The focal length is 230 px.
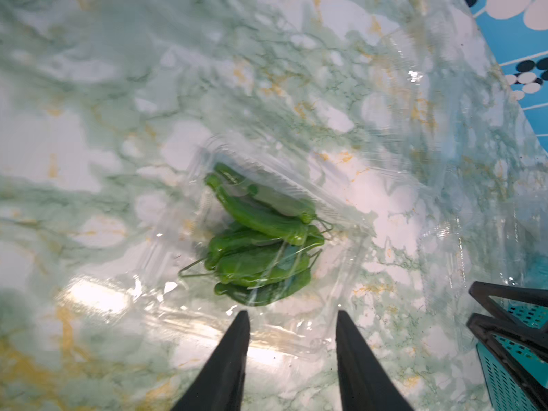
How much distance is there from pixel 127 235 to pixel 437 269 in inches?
16.88

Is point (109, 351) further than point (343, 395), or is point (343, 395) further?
point (109, 351)

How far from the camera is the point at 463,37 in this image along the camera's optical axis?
34.2 centimetres

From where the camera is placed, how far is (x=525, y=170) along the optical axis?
1.456 ft

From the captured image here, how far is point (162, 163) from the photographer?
212 millimetres

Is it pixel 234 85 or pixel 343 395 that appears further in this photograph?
pixel 234 85

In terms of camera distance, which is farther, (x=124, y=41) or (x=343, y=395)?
(x=124, y=41)

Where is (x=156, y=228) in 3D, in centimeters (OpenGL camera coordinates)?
(-10.6, -1.9, -21.7)

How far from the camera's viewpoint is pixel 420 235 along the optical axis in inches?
13.50

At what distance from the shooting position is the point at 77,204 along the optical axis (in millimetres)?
196

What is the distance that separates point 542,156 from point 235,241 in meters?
0.692

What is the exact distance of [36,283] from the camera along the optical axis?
19.3 centimetres

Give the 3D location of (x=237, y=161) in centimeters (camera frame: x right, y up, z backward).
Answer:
(-3.6, 4.3, -23.5)

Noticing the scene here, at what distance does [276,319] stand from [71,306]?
187mm

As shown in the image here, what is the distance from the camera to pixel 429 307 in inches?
14.39

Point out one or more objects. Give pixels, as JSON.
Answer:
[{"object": "clear clamshell container", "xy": [339, 249]}]

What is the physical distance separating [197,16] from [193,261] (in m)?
0.214

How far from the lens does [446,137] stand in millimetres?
345
